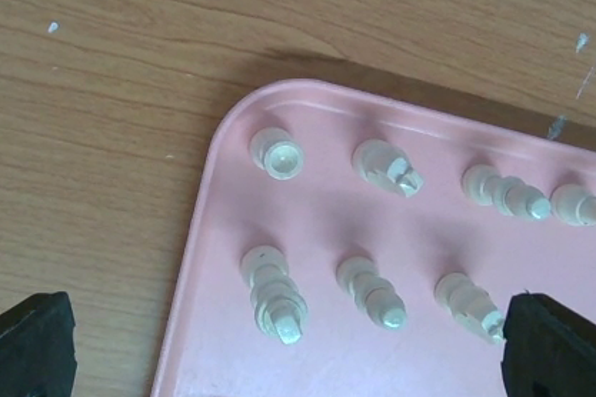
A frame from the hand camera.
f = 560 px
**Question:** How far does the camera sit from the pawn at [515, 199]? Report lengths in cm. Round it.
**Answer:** 20

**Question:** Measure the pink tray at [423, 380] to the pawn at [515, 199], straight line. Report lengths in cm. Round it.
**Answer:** 9

